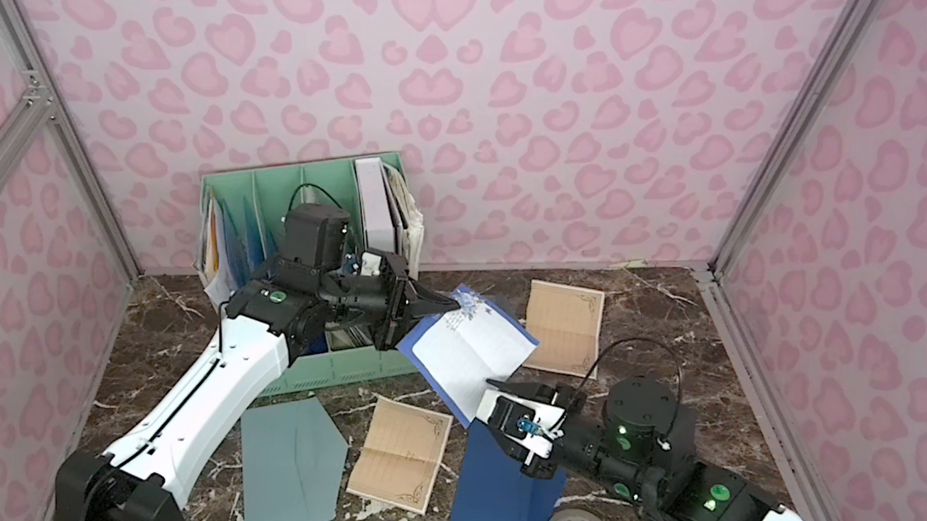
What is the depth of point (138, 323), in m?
1.154
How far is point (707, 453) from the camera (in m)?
0.976
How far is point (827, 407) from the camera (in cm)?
99.0
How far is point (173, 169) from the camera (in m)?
1.096
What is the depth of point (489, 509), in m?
0.915
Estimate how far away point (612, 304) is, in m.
1.182
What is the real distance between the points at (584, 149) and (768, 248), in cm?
39.6
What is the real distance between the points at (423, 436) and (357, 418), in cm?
11.4
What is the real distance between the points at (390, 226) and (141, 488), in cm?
57.4
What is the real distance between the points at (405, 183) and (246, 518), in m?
0.570
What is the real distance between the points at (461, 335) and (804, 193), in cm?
72.4
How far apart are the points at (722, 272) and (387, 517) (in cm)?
85.5
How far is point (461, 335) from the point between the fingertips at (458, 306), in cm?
3.8
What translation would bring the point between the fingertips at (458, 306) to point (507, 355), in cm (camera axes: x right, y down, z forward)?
6.0, 6.0, 0.0
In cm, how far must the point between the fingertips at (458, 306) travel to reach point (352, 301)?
14.1
